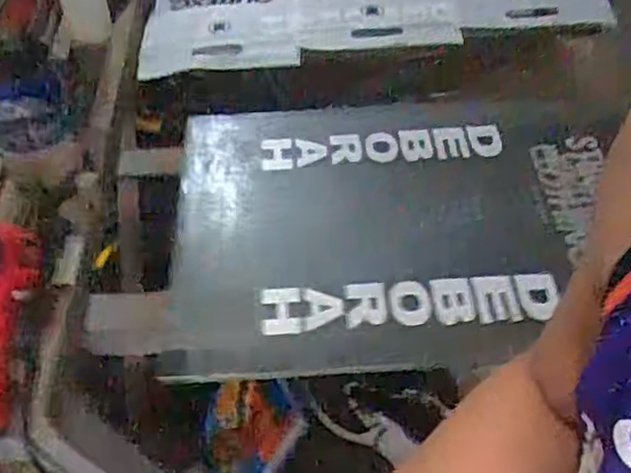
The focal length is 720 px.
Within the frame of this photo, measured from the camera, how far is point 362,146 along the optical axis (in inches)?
35.75

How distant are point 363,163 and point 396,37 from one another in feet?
0.87

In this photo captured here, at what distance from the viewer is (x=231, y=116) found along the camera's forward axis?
968 mm

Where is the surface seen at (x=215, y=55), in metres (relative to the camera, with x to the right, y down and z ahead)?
(-0.147, -0.266, 1.051)

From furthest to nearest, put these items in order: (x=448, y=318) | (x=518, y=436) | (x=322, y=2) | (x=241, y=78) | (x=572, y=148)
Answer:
(x=322, y=2) > (x=241, y=78) > (x=572, y=148) > (x=448, y=318) > (x=518, y=436)

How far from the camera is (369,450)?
108.1 cm

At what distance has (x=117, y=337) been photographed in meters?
0.77

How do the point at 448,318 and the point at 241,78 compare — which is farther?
the point at 241,78

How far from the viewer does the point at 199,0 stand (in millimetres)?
1185

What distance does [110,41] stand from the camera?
1.19 m

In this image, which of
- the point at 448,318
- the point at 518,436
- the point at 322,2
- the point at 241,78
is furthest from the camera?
the point at 322,2

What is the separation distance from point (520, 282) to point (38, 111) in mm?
552

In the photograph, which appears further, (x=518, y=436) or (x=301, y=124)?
(x=301, y=124)

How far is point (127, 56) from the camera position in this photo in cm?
122.8

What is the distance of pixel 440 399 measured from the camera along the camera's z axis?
3.470 feet

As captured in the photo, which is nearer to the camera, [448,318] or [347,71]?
[448,318]

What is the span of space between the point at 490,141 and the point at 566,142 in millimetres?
93

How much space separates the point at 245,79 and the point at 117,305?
422mm

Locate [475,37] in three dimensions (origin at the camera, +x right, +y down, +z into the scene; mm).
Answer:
(237, -296, 1075)

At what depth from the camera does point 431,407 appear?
3.478ft

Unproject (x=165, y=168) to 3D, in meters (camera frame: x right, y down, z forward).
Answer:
(-0.190, -0.086, 0.907)

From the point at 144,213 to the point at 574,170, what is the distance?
0.53m

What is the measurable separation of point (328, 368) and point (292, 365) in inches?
1.41
